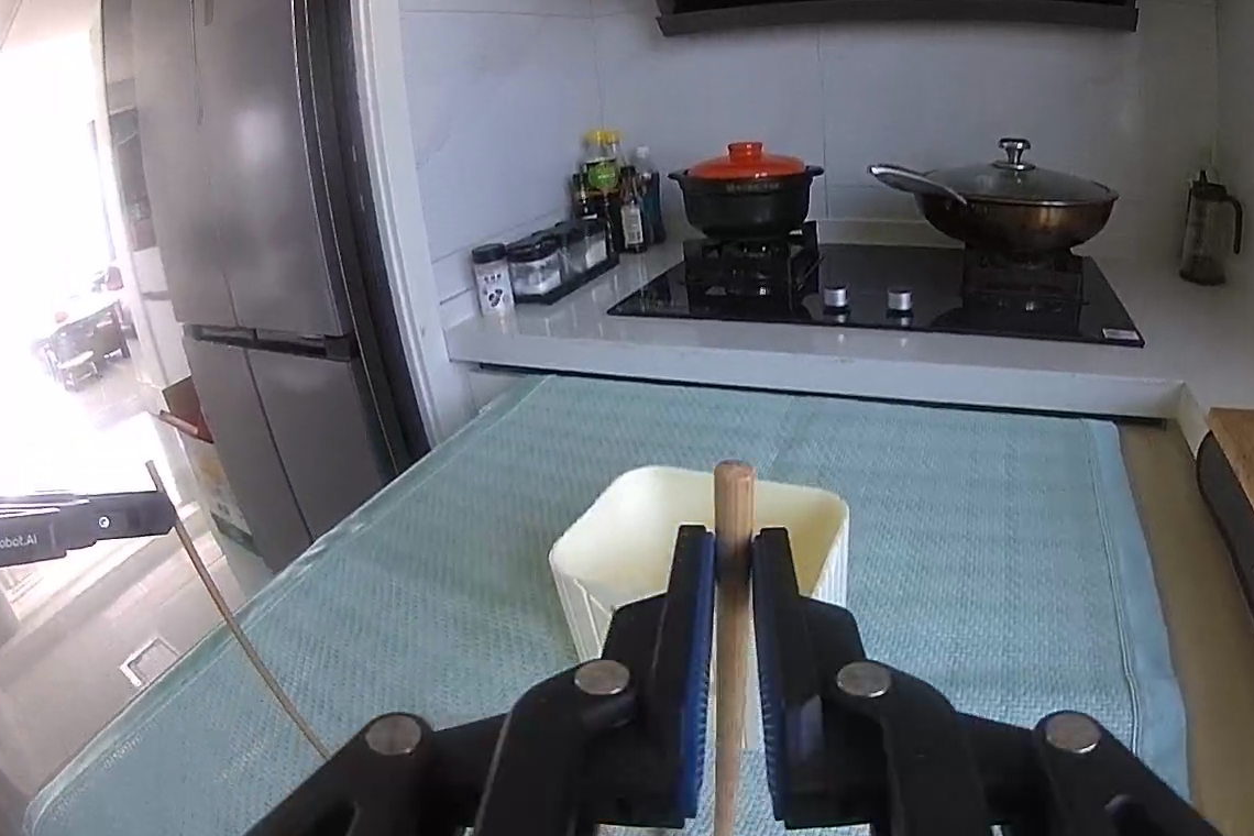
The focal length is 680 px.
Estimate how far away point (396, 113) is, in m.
0.833
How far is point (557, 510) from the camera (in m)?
0.640
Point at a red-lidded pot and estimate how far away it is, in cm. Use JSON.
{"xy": [748, 191], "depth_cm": 99.6}
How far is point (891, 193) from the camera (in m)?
1.248
